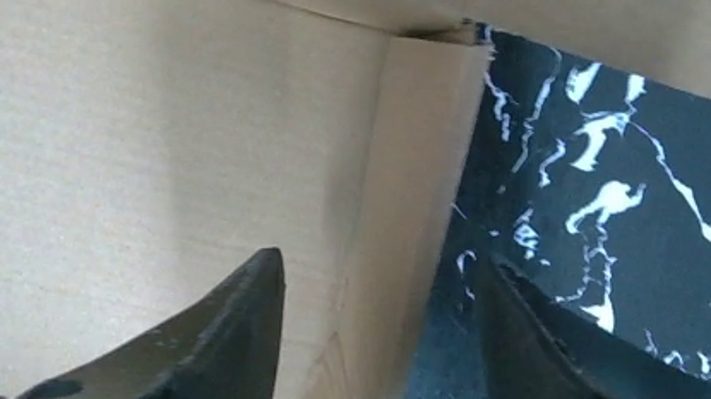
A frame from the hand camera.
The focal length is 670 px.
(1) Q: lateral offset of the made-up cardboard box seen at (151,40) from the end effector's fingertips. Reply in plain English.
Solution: Compared with the fingertips, the made-up cardboard box seen at (151,40) sits off to the side by 2.2 in left.
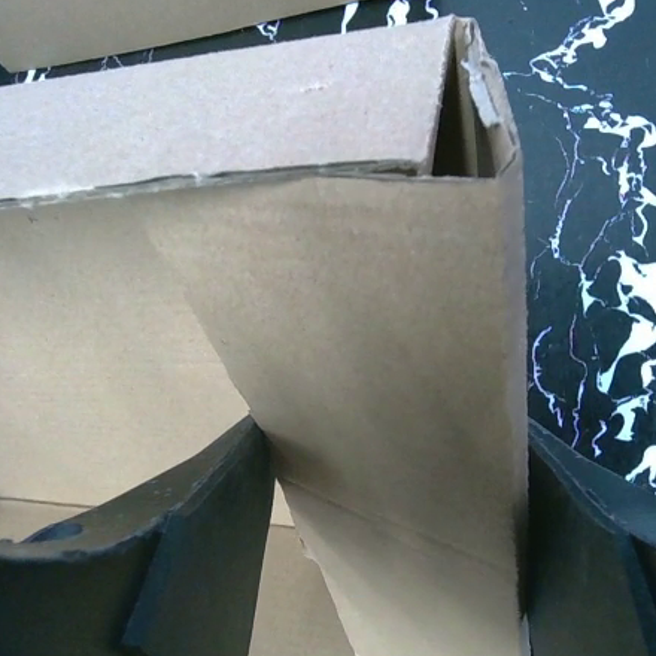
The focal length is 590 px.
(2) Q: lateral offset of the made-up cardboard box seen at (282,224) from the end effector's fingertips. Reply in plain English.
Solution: Compared with the fingertips, the made-up cardboard box seen at (282,224) sits off to the side by 0.6 in left.
